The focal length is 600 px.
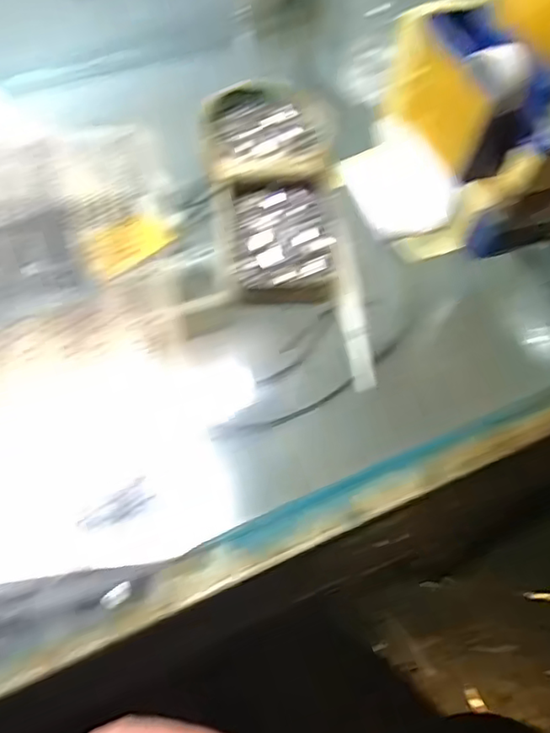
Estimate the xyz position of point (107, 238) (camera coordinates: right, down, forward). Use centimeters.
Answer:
(-9.7, -7.3, 34.3)

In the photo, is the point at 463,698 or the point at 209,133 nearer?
the point at 209,133

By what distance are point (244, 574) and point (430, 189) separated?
0.244 metres

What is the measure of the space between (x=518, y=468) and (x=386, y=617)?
0.366m

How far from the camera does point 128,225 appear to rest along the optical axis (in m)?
0.351

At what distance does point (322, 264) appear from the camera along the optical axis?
0.340 metres

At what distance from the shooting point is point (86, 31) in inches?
24.79

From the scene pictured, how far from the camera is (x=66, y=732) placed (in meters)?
0.508

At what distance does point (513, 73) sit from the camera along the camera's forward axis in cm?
33.0

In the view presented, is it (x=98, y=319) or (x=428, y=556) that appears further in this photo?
(x=428, y=556)

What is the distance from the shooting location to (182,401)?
31.2 centimetres

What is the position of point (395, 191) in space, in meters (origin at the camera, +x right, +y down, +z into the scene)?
(0.072, -0.105, 0.375)

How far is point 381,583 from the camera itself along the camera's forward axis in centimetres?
103.7

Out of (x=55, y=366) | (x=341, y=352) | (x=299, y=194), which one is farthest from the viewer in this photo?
(x=341, y=352)

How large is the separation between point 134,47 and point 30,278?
47.0 cm

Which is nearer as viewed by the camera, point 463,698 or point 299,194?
point 299,194

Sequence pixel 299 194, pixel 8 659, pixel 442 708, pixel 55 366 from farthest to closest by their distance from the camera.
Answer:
pixel 442 708, pixel 299 194, pixel 55 366, pixel 8 659

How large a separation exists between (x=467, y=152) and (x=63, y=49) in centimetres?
48.1

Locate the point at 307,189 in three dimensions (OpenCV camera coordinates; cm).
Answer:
(1.8, -10.7, 37.3)

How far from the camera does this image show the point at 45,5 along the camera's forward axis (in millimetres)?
600

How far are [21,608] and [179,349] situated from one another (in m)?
0.143

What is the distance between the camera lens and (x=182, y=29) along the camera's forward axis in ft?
2.309

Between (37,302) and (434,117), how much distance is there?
0.245 metres
